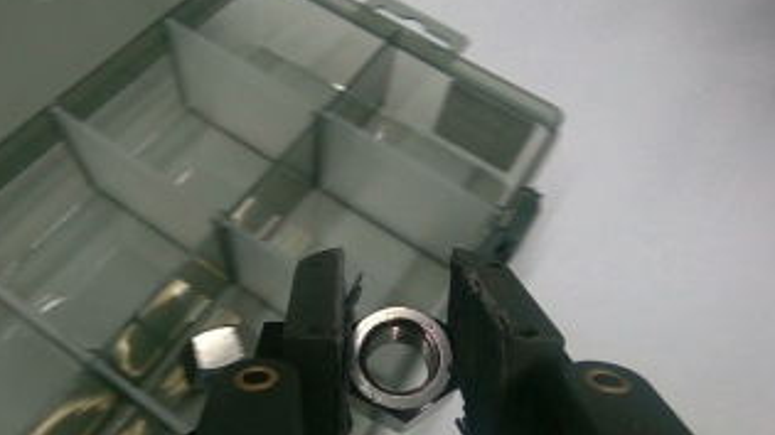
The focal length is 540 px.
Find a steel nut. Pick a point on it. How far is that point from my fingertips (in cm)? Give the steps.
Where the fingertips would meet: pixel (397, 296), depth ≈ 11.4 cm
Steel nut: pixel (399, 328), depth ≈ 9.5 cm
Ahead = object depth - fingertip depth = 9.5 - 11.4 = -1.9 cm
Right of the fingertips ≈ -0.1 cm
Down from the fingertips ≈ 0.4 cm
Straight-line distance = sqrt(ahead^2 + right^2 + down^2) = sqrt((-1.9)^2 + (-0.1)^2 + 0.4^2) = 1.9 cm
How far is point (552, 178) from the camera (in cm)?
21.9
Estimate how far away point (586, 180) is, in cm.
22.1
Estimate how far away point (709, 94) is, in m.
0.25
